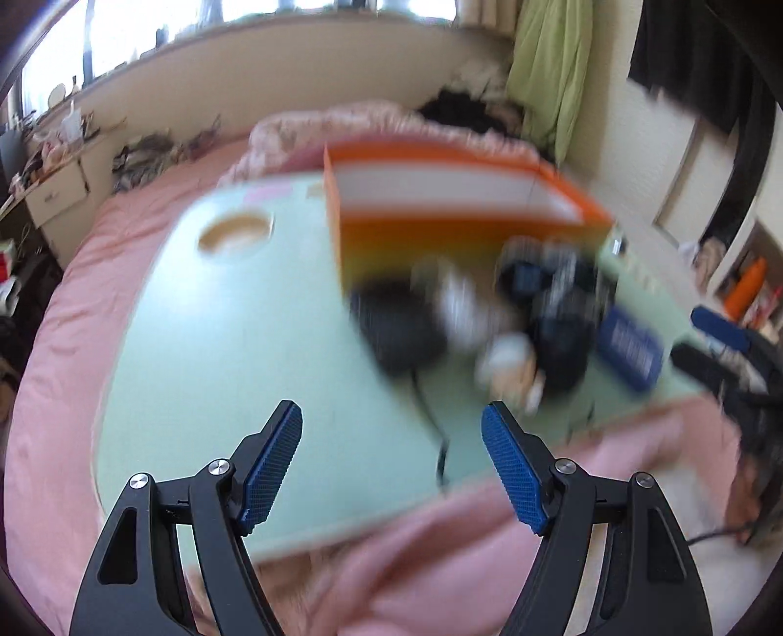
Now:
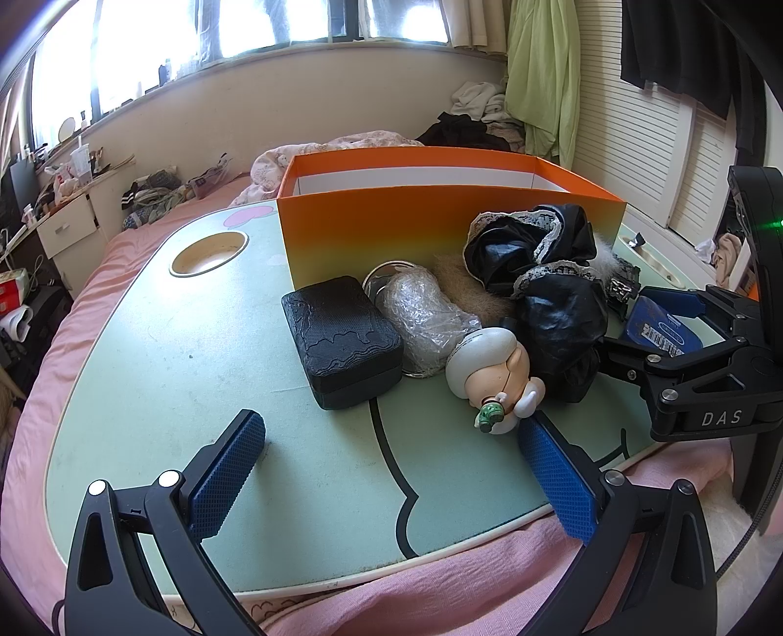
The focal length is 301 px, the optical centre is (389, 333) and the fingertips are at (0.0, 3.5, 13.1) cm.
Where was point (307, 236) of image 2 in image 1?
[358, 242]
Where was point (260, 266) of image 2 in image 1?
[294, 252]
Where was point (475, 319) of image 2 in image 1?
[493, 321]
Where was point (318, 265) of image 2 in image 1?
[365, 265]
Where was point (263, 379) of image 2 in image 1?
[322, 361]
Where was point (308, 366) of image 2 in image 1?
[378, 356]
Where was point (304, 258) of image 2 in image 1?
[354, 259]
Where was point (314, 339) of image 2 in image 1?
[384, 336]
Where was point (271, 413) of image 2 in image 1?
[334, 391]
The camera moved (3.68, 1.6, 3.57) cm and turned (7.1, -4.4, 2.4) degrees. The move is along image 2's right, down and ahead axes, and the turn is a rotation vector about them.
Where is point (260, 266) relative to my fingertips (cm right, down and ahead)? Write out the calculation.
Same point in image 1: (294, 252)
Lens distortion: too large to triangulate
Depth ≈ 21.6 cm
Right of the camera ≈ -10.1 cm
Down from the camera ≈ -5.2 cm
Offset = (right, down, depth) − fingertips = (-10.1, -5.2, 21.6) − (0.0, 3.5, 13.1) = (-10.1, -8.7, 8.5) cm
Would closing now pinch that exact spot? no
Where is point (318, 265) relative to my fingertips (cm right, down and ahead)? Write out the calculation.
Same point in image 1: (365, 265)
Lens distortion: small
With the camera's turn undone = (365, 265) rotated by (-7.1, 4.4, -2.4) degrees = (386, 304)
Parallax in x = 386 − 318 = 68 px
Pixels from centre = 386 − 389 = -3 px
Depth = (focal length × move right − pixels from centre × move ahead) ÷ parallax = (301 × 3.68 − (-3) × 3.57) ÷ 68 = (1107.68 − (-10.71)) ÷ 68 = 1118.39 ÷ 68 = 16.4 cm
Right of the camera ≈ -4.0 cm
Down from the camera ≈ -3.9 cm
Offset = (right, down, depth) − fingertips = (-4.0, -3.9, 16.4) − (0.0, 3.5, 13.1) = (-4.0, -7.4, 3.3) cm
Would closing now pinch that exact spot? no
